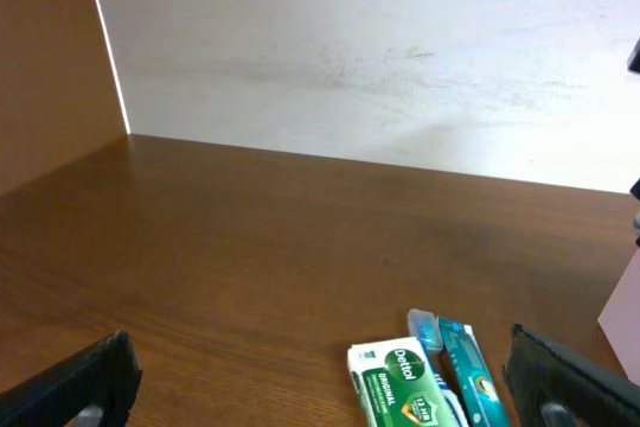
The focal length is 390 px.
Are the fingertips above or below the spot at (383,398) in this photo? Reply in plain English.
In the photo, the fingertips are above the spot at (383,398).

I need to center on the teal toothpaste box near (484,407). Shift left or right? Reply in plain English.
To reach the teal toothpaste box near (484,407), the hand has to go right.

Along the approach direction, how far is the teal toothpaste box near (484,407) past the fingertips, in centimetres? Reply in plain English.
The fingertips would draw even with the teal toothpaste box near (484,407) after a forward move of 9.6 cm.

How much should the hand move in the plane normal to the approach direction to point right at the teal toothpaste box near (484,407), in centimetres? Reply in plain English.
The sideways and vertical offset from the gripper's axis to the teal toothpaste box near (484,407) is 10.2 cm right and 14.8 cm down.

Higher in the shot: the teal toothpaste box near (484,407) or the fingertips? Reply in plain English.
The fingertips are higher in the shot.

